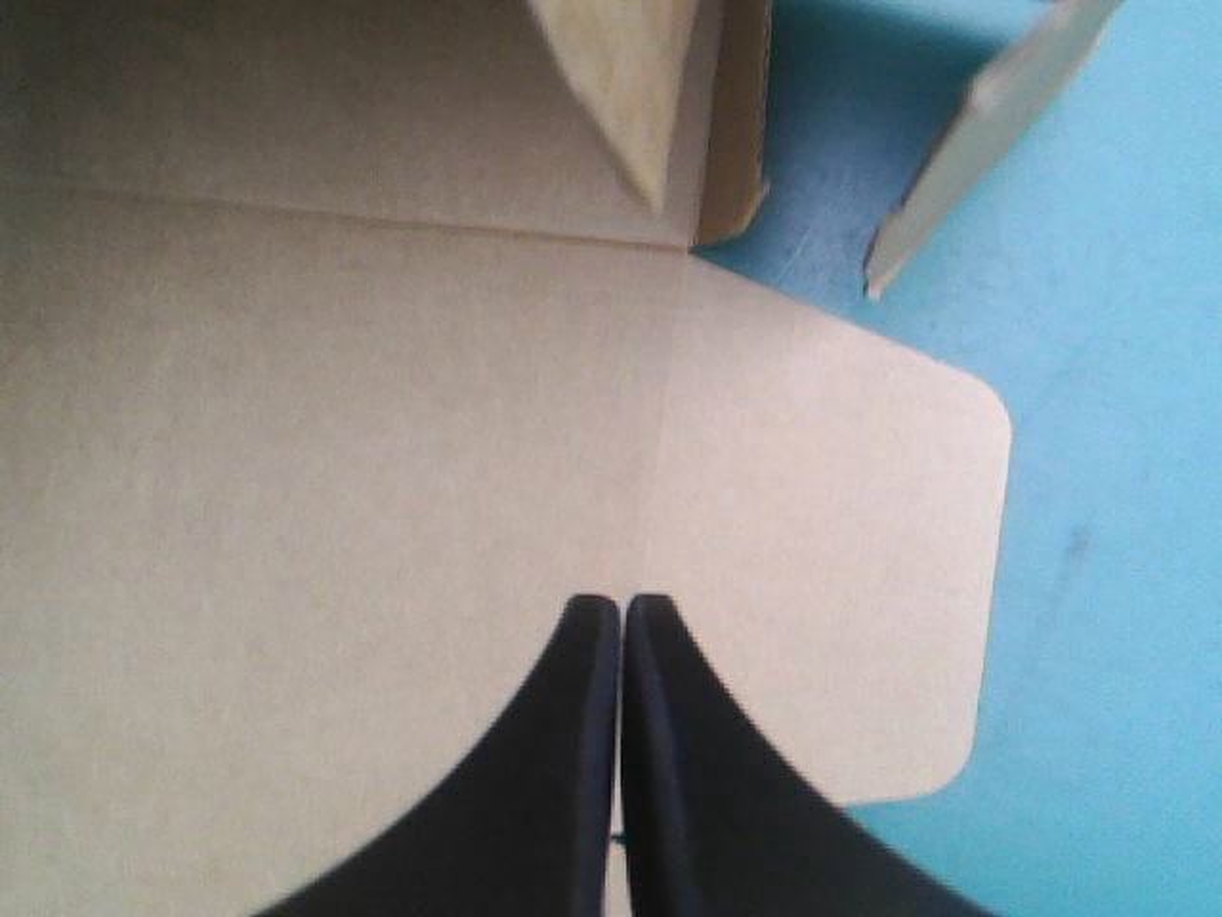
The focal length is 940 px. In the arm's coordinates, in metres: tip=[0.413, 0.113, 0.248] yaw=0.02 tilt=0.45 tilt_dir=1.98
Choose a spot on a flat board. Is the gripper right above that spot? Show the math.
Flat board: pixel (289, 480)
Spot straight below the gripper: (708, 550)
Gap right in the image ≈ -0.136 m
Gap up in the image ≈ 0.018 m
Image right, in the arm's axes = (cos(yaw), sin(yaw)) = (cos(0.02), sin(0.02)) = (1.000, 0.020)
Image up, in the arm's axes = (-sin(yaw), cos(yaw)) = (-0.020, 1.000)
Move = gap right * image right + gap up * image up = -0.136 * (1.000, 0.020) + 0.018 * (-0.020, 1.000) = (-0.136, 0.015) m
New position = tip + move = (0.413, 0.113) + (-0.136, 0.015) = (0.277, 0.128) m
Length of the move = sqrt((-0.136)^2 + 0.015^2) = 0.137 m
Lined up (within 0.02 m)? 0.137 >= 0.02, so no
